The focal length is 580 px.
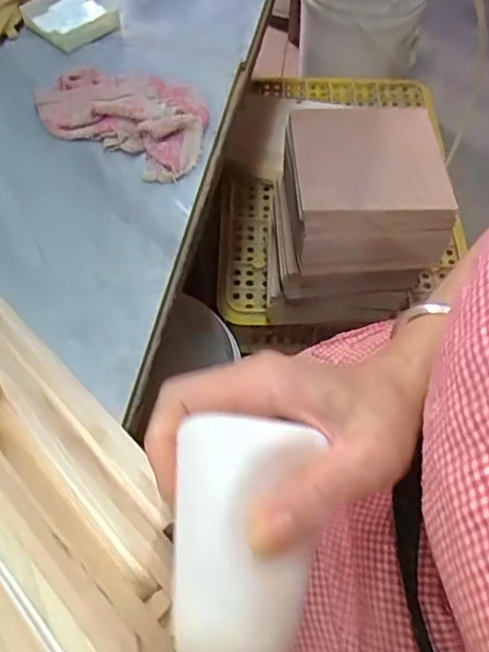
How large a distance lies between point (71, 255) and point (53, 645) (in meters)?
0.276

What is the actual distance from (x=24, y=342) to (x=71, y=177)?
17.2cm

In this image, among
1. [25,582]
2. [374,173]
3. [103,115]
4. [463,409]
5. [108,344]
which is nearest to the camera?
[463,409]

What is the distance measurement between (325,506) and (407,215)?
50.3cm

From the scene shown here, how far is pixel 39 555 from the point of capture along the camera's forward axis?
27.7cm

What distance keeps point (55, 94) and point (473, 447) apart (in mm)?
470

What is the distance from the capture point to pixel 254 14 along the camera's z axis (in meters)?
0.596

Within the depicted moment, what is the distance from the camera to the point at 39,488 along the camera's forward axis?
0.306 metres

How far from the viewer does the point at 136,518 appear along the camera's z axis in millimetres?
314

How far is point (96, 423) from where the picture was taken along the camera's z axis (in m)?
0.360

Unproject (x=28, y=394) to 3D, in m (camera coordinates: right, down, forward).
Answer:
(-0.130, 0.041, 0.350)

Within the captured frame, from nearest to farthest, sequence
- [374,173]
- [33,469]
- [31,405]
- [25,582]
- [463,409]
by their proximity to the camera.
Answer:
[463,409], [25,582], [33,469], [31,405], [374,173]

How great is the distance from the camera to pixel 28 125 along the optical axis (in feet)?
1.687

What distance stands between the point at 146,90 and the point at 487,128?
1.677 m

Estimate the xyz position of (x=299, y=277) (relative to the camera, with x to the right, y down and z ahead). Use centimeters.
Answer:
(7.1, -6.2, 74.3)

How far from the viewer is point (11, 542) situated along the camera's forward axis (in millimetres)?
276

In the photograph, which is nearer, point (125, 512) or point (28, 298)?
point (125, 512)

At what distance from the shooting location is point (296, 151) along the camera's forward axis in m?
0.693

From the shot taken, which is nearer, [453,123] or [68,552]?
[68,552]

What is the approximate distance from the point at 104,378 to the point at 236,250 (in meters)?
0.571

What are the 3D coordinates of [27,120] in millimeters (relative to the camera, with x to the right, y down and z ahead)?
(-193, -183, 516)

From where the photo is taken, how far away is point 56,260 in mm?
440

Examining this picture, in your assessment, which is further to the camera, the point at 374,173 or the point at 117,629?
the point at 374,173
